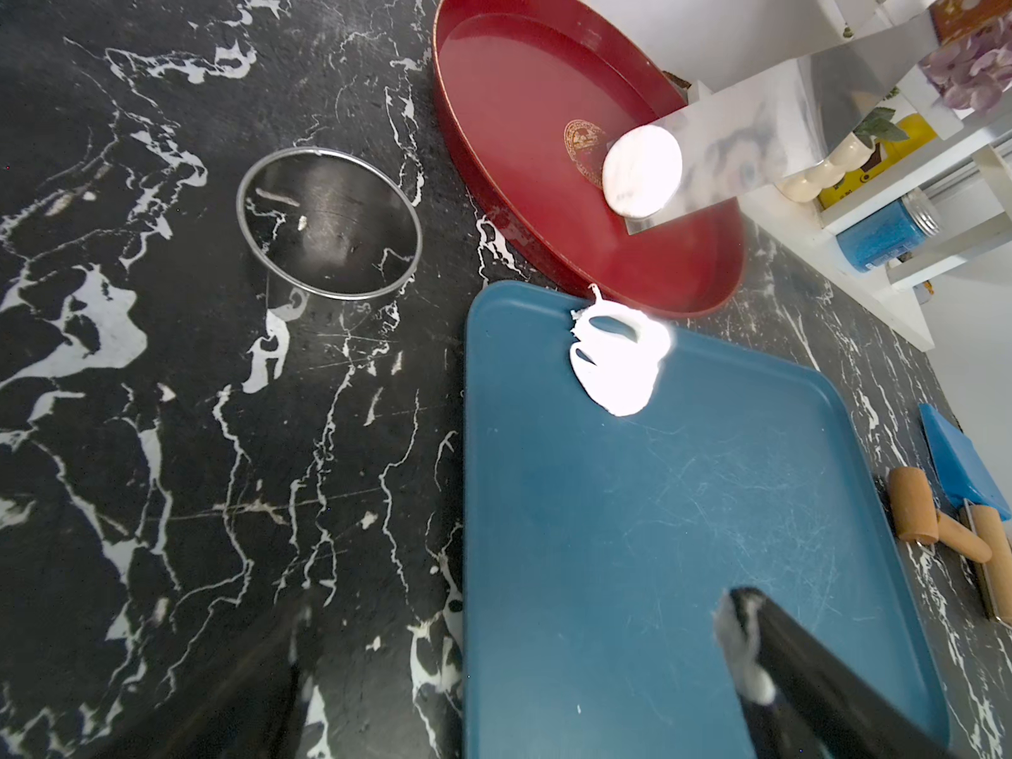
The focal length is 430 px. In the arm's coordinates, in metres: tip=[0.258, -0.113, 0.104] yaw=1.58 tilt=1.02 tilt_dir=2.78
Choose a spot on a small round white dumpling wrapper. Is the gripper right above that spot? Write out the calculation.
Small round white dumpling wrapper: pixel (643, 172)
Where the gripper would land: (403, 602)
Offset right in the picture ≈ 0.141 m
Offset up in the picture ≈ 0.273 m
Picture right, in the arm's axes = (cos(yaw), sin(yaw)) = (cos(1.58), sin(1.58)) = (-0.009, 1.000)
Picture up, in the arm's axes = (-sin(yaw), cos(yaw)) = (-1.000, -0.009)
Move = offset right * picture right + offset up * picture up = 0.141 * (-0.009, 1.000) + 0.273 * (-1.000, -0.009) = (-0.274, 0.139) m
Target = tip + move = (0.258, -0.113) + (-0.274, 0.139) = (-0.016, 0.026) m
Distance to move = sqrt((-0.274)^2 + 0.139^2) = 0.307 m
Lined up (within 0.02 m)? 0.307 >= 0.02, so no
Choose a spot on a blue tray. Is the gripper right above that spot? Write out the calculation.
Blue tray: pixel (656, 526)
Where the gripper would land: (403, 602)
Offset right in the picture ≈ 0.139 m
Offset up in the picture ≈ 0.035 m
Picture right, in the arm's axes = (cos(yaw), sin(yaw)) = (cos(1.58), sin(1.58)) = (-0.009, 1.000)
Picture up, in the arm's axes = (-sin(yaw), cos(yaw)) = (-1.000, -0.009)
Move = offset right * picture right + offset up * picture up = 0.139 * (-0.009, 1.000) + 0.035 * (-1.000, -0.009) = (-0.036, 0.139) m
Target = tip + move = (0.258, -0.113) + (-0.036, 0.139) = (0.222, 0.026) m
Distance to move = sqrt((-0.036)^2 + 0.139^2) = 0.144 m
Lined up (within 0.02 m)? 0.144 >= 0.02, so no
